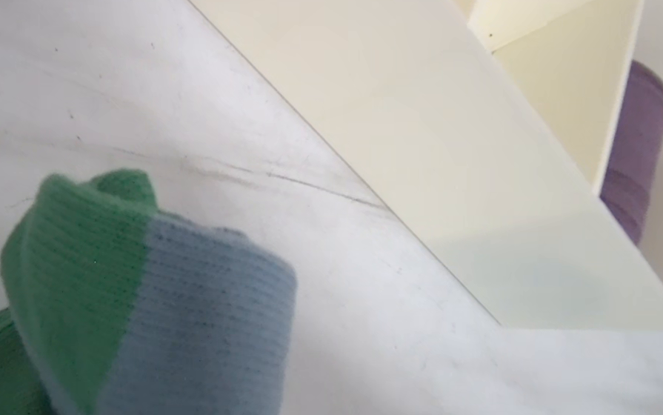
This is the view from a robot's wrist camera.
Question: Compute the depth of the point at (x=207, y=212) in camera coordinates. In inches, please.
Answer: About 6.6 inches

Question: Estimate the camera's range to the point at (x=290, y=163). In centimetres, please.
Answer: About 19.7 centimetres

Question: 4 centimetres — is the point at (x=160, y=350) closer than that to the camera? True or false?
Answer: False

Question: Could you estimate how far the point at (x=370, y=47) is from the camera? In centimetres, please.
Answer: About 16.9 centimetres

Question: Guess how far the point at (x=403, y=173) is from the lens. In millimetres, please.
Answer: About 208 millimetres

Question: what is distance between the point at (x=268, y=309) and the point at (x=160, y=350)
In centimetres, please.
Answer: About 2.1 centimetres

